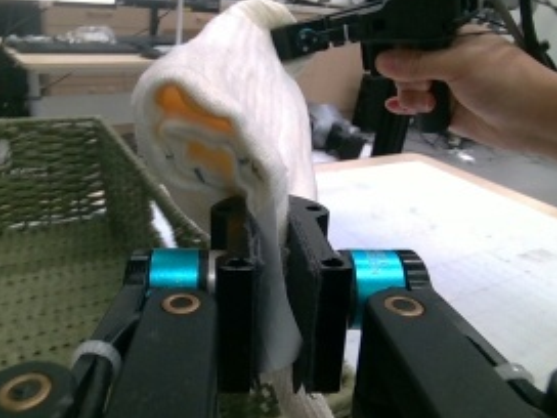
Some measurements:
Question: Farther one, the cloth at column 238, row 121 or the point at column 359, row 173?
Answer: The point at column 359, row 173

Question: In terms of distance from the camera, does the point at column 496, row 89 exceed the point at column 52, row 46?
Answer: No

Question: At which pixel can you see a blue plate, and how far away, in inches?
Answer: Not in the image

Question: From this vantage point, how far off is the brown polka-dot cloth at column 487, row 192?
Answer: Not in frame

